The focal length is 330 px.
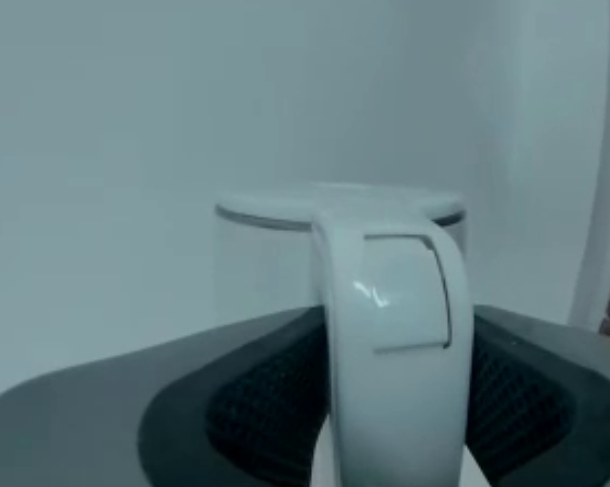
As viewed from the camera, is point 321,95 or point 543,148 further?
point 543,148

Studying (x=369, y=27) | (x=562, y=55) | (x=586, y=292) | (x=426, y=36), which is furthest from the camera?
(x=586, y=292)

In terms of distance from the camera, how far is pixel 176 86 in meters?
0.23

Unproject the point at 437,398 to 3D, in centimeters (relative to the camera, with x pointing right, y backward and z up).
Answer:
(3.1, -8.0, -4.1)

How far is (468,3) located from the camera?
0.33 metres

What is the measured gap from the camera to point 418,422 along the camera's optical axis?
0.267 feet

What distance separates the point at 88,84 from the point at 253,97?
4.89 inches

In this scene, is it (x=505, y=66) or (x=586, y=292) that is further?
(x=586, y=292)

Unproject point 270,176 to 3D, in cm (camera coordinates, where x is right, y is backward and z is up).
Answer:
(-3.1, -28.9, 5.7)

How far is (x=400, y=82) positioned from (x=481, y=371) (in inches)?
12.78

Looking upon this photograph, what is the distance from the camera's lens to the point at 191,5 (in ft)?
0.68

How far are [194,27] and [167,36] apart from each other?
2.1cm

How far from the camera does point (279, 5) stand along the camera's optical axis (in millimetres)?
234

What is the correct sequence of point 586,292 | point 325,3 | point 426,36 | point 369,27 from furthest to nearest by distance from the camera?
point 586,292
point 426,36
point 369,27
point 325,3

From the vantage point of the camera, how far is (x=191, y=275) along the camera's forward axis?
286mm

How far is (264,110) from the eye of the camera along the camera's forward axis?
10.45 inches

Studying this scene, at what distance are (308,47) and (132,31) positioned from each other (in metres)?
0.14

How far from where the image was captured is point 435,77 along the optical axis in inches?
13.42

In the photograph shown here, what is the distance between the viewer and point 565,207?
0.41 m

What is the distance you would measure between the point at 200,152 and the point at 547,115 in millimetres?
508

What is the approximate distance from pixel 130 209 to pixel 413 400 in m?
0.23

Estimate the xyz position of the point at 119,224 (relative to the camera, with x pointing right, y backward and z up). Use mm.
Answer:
(-139, -246, 8)

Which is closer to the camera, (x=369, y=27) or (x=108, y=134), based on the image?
(x=108, y=134)
